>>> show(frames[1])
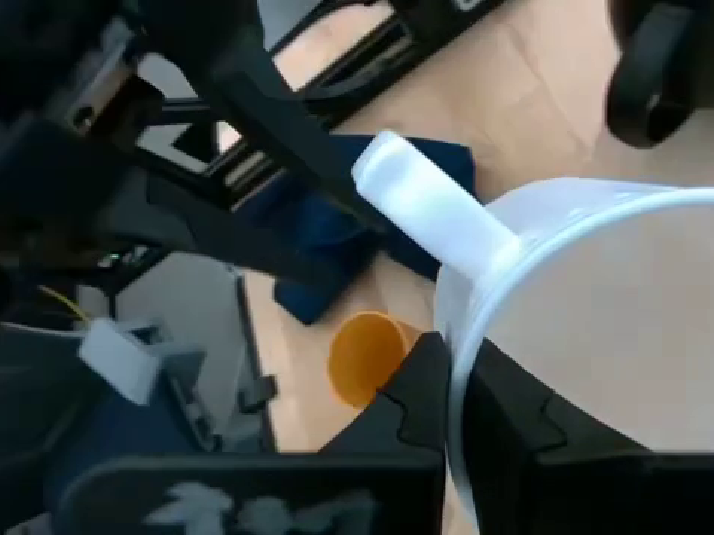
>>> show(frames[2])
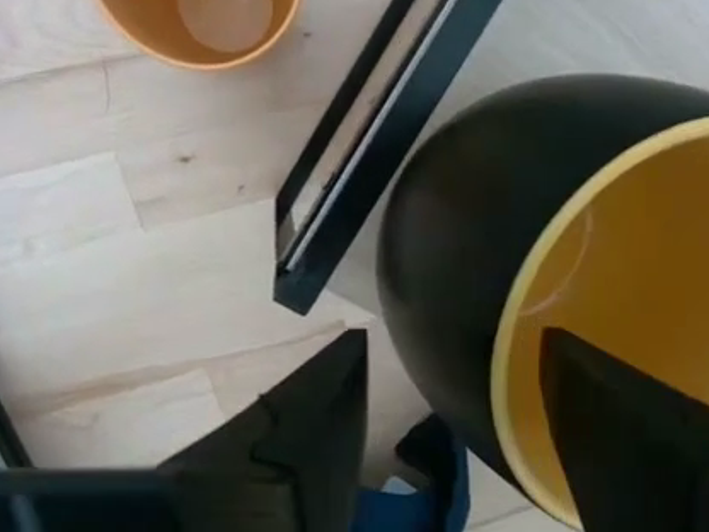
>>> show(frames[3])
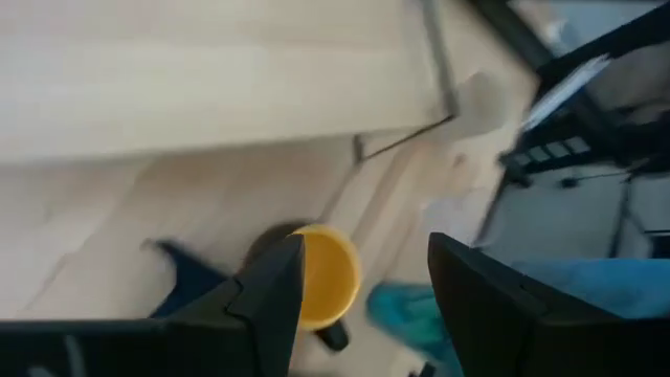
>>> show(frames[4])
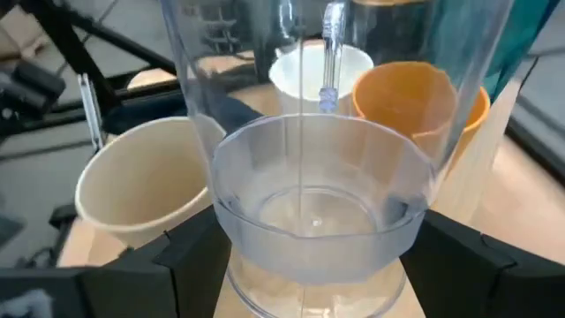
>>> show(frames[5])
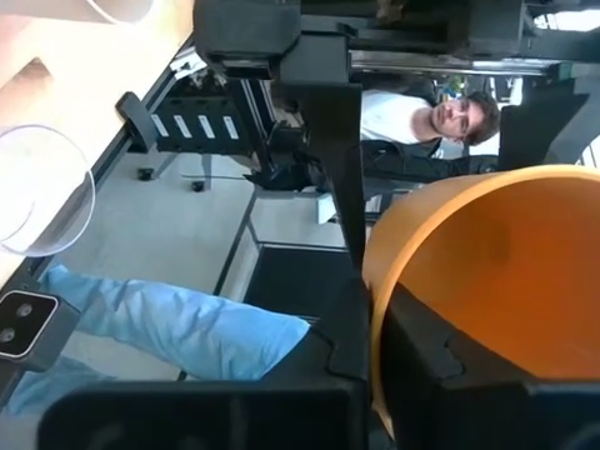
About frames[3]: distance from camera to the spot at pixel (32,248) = 300 mm
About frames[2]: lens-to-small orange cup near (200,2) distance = 298 mm
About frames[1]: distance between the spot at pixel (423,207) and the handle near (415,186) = 4 mm
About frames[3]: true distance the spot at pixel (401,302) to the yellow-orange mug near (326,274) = 110 mm
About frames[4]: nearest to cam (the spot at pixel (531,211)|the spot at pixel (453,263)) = The spot at pixel (453,263)
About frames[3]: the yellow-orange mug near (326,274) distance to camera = 322 mm
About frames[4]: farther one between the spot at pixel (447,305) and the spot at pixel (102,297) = The spot at pixel (447,305)
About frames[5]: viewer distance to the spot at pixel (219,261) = 2326 mm
